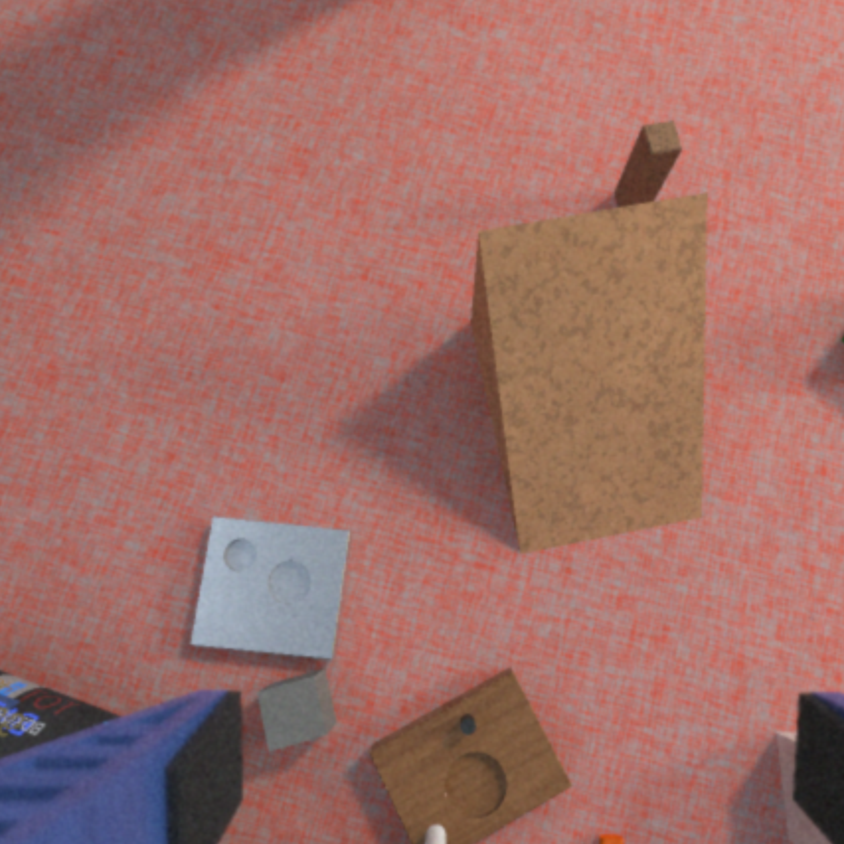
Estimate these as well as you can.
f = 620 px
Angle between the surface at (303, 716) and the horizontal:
0°
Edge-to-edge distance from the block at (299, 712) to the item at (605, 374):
10.8 centimeters
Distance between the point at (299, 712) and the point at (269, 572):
6.5 centimeters
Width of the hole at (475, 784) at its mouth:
2.7 centimeters
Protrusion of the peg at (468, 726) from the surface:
1.0 centimeters
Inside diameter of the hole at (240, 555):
1.6 centimeters
